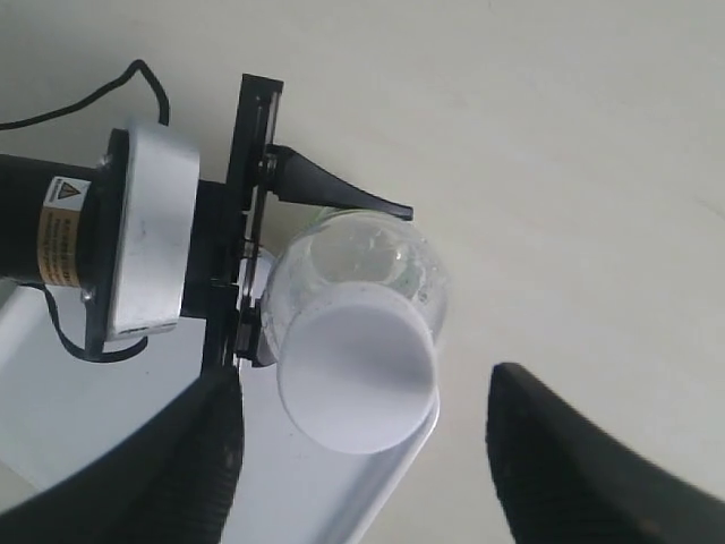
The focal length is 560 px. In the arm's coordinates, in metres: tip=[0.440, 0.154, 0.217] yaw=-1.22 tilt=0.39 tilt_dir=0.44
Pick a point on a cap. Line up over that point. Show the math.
Cap: at (357, 380)
Spot straight below the gripper: (368, 393)
Gap right in the picture: about -0.003 m
Gap up in the picture: about 0.003 m
Picture right, in the arm's axes = (cos(yaw), sin(yaw)) = (cos(-1.22), sin(-1.22)) = (0.344, -0.939)
Picture up, in the arm's axes = (-sin(yaw), cos(yaw)) = (0.939, 0.344)
Move = gap right * picture right + gap up * picture up = -0.003 * (0.344, -0.939) + 0.003 * (0.939, 0.344) = (0.002, 0.004) m
New position = tip + move = (0.440, 0.154) + (0.002, 0.004) = (0.442, 0.158) m
Distance to move = sqrt(0.002^2 + 0.004^2) = 0.004 m
Already lined up (within 0.02 m)? 0.004 < 0.02, so yes
